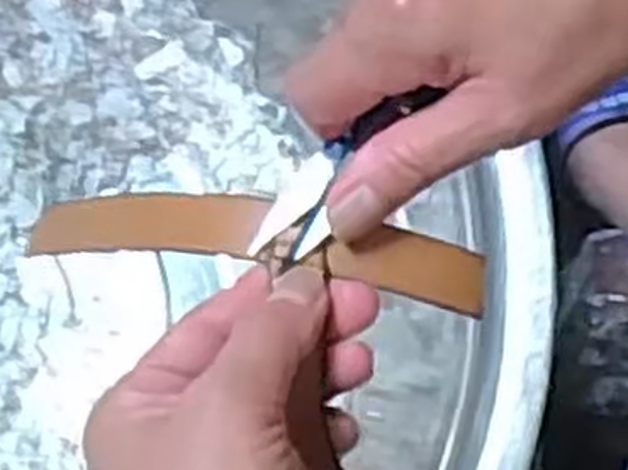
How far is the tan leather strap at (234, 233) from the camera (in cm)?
37.4
